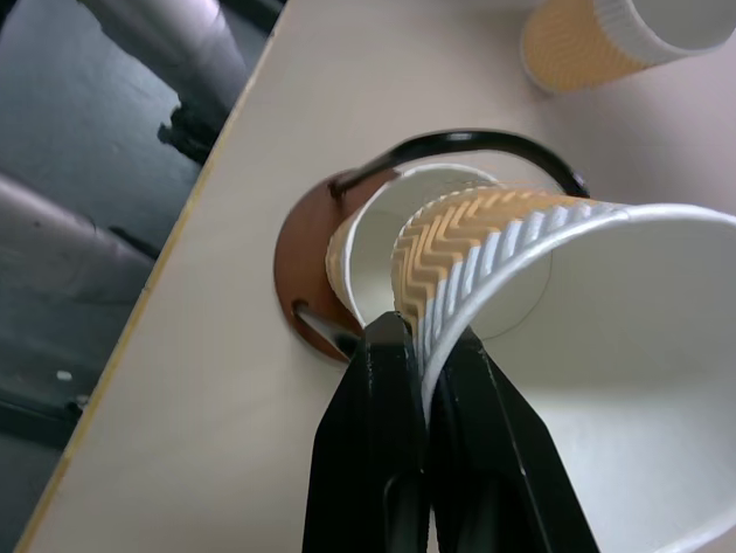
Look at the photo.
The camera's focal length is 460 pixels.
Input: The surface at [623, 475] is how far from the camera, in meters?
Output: 0.097m
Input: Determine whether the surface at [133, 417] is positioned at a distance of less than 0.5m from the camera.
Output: yes
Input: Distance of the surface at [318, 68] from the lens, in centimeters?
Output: 24.6cm
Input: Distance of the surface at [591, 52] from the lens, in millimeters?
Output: 233mm
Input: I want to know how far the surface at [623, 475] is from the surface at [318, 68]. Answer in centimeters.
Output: 22.8cm
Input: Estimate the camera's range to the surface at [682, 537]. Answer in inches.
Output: 3.4in
